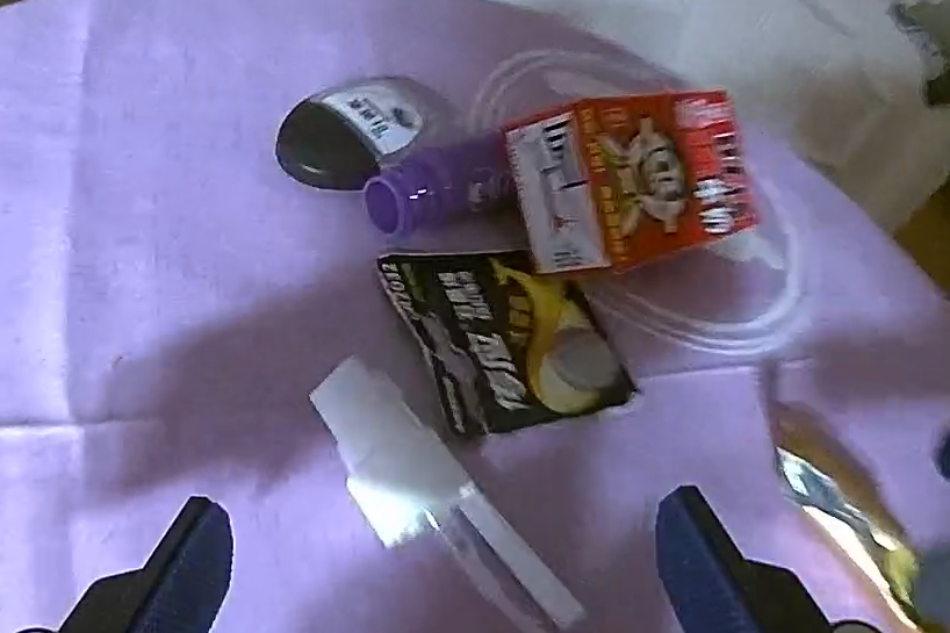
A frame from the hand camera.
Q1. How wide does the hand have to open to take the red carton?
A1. Roughly 4.7cm.

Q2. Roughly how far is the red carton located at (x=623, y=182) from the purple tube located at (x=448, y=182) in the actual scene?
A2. Roughly 5.0cm.

